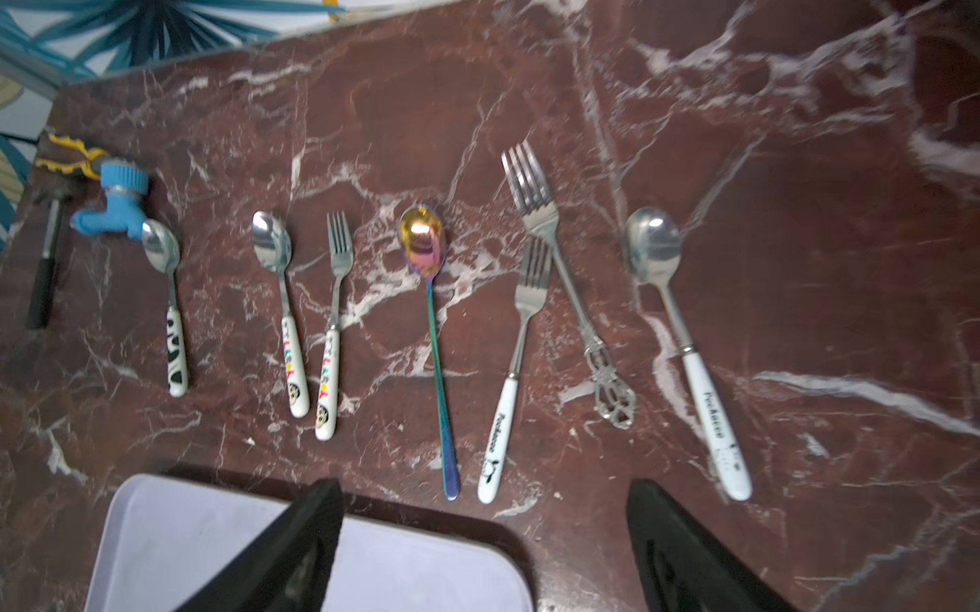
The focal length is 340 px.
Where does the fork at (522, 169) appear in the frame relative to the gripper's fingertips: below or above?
Above
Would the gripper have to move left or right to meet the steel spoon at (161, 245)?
Left
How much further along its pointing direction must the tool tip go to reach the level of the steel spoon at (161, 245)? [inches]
Around 11.0in
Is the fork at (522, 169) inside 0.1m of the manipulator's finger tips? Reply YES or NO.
NO
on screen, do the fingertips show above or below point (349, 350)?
Below
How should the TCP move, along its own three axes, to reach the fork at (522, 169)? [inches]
Right: 1.2in, up: 2.0in and forward: 9.4in
